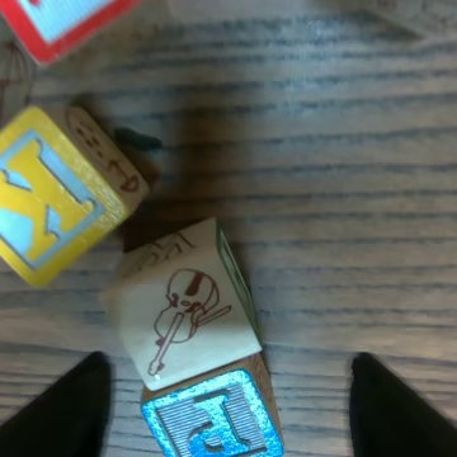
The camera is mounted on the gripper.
Sweeping the small wooden block at (x=50, y=188) farther from the pale block at (x=177, y=298): fingers go on which side of the small wooden block at (x=50, y=188), right or left, in the camera view?
=> Right.
Would nudging the small wooden block at (x=50, y=188) leftward in the camera's view give it more room from the pale block at (x=177, y=298)?
=> Yes.
